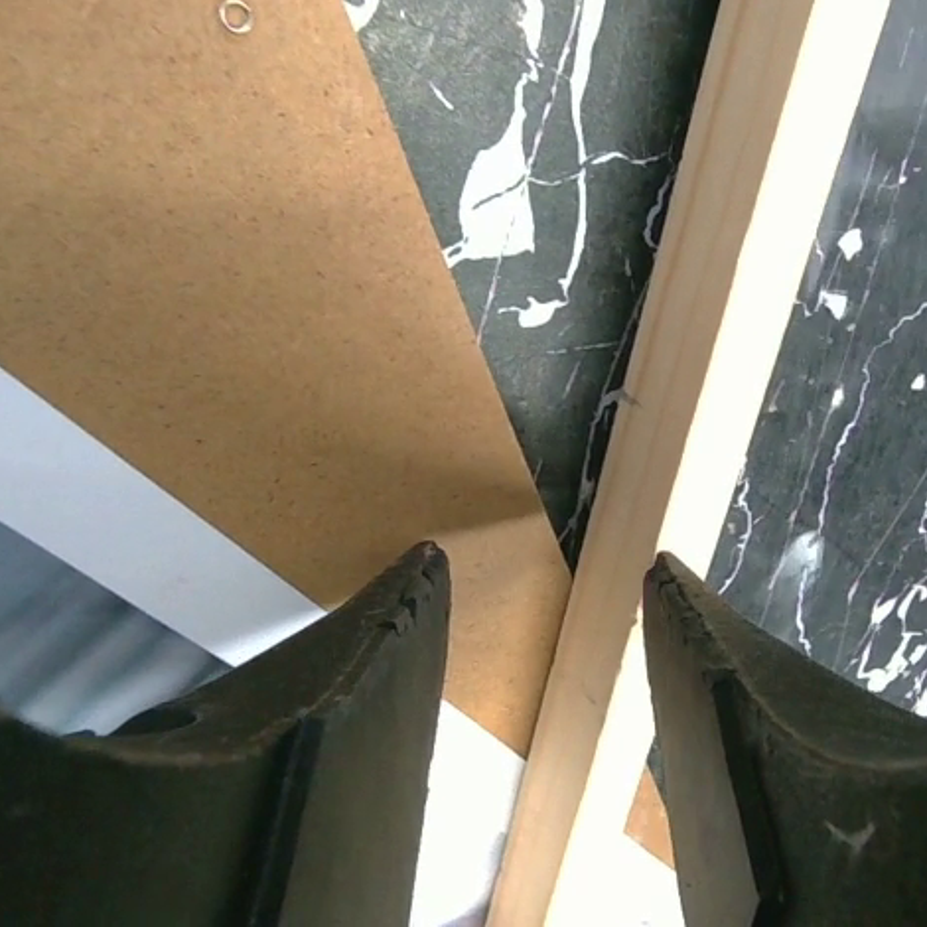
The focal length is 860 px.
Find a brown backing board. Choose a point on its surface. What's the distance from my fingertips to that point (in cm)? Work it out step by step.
Where the fingertips would meet: pixel (542, 564), depth ≈ 14.9 cm
Brown backing board: pixel (109, 176), depth ≈ 10.2 cm
Ahead = object depth - fingertip depth = 10.2 - 14.9 = -4.7 cm
Right of the fingertips ≈ -5.2 cm
Down from the fingertips ≈ -5.2 cm
Straight-line distance = √(ahead² + right² + down²) = √((-4.7)² + (-5.2)² + (-5.2)²) = 8.7 cm
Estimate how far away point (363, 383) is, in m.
0.132
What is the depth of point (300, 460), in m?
0.132
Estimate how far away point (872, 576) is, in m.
0.233
